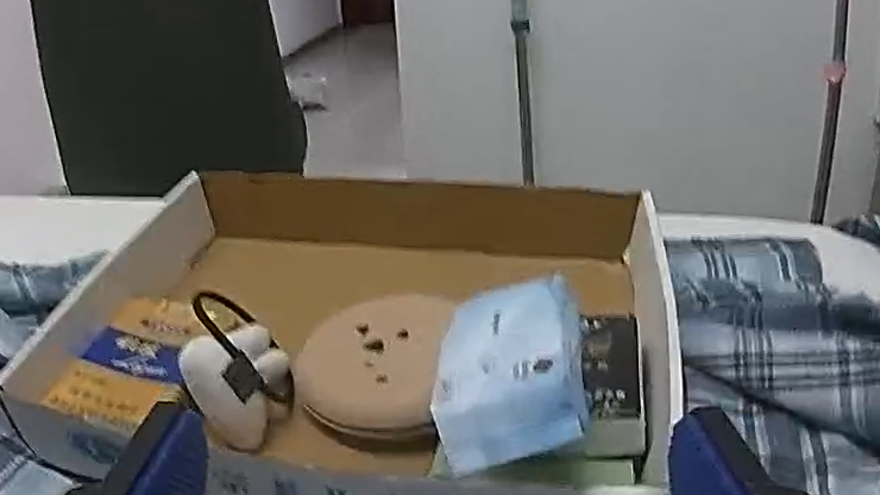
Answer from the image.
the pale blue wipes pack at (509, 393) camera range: 19.9 cm.
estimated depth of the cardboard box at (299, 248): 39.0 cm.
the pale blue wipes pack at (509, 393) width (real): 4.4 cm.
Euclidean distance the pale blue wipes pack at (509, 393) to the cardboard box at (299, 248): 21.5 cm.
